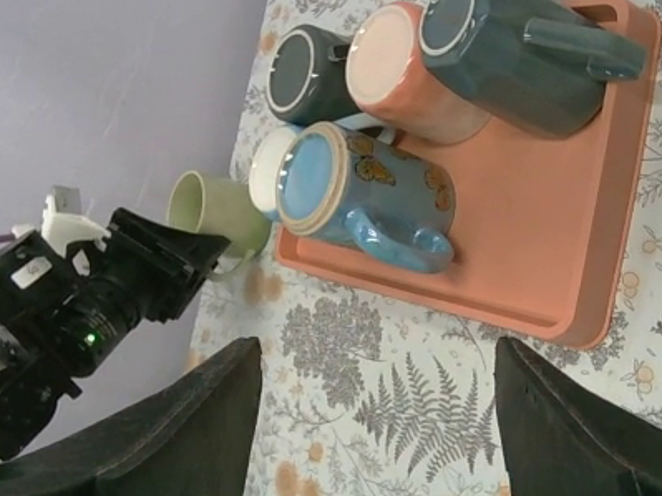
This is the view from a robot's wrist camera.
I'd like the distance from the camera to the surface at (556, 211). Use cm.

Its depth is about 43.4 cm.

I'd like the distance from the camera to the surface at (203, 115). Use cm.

Its depth is about 86.2 cm.

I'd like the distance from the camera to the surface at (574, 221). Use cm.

Its depth is about 42.1 cm.

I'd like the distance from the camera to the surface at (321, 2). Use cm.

Its depth is about 73.5 cm.

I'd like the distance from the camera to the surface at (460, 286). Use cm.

Its depth is about 49.0 cm.

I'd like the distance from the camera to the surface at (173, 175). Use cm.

Its depth is about 85.0 cm.

